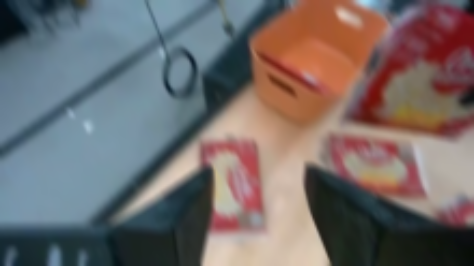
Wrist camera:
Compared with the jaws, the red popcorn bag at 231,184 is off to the left.
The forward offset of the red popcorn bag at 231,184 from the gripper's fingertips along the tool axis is 0.252 m.
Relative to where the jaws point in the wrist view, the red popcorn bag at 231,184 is 0.159 m down.
